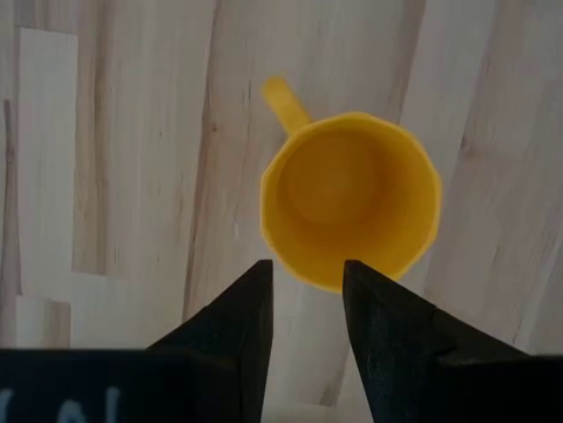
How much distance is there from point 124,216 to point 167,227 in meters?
0.03

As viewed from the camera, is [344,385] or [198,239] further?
[344,385]

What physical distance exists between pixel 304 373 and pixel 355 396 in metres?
0.05

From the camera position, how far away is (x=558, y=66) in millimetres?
258

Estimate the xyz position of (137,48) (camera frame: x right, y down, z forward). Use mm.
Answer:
(-100, -113, 264)

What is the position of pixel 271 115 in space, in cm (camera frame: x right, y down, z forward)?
(-0.7, -6.8, 27.1)

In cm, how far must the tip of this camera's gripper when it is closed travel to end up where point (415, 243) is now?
10.3

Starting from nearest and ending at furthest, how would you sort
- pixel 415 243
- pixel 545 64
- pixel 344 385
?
pixel 415 243, pixel 545 64, pixel 344 385

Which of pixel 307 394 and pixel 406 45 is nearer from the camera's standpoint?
pixel 406 45

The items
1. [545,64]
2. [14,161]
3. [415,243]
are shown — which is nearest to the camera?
[415,243]

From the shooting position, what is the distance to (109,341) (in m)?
0.31

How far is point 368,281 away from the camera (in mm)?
89

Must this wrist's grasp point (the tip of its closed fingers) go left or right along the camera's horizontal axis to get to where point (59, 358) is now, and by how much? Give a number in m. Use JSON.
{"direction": "left", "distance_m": 0.030}

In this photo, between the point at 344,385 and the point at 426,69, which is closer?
the point at 426,69

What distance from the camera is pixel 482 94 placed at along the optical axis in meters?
0.26

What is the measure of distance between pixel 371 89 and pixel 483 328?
8.15 inches

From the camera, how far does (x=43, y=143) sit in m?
0.28

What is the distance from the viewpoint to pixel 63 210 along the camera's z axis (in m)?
0.29

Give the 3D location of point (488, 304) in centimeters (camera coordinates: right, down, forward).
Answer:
(16.3, 7.4, 29.7)

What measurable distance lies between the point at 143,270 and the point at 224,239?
7.1cm

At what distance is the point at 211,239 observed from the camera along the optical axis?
0.957ft

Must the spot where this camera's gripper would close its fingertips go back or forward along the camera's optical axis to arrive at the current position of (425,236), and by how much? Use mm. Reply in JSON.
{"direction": "forward", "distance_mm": 79}

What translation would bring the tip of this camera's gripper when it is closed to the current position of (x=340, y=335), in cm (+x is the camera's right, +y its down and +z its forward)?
(3.8, 8.0, 19.7)

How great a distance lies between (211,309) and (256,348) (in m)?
0.01

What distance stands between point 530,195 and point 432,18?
5.72 inches

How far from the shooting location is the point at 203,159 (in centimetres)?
27.9

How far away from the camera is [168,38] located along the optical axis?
0.26 m
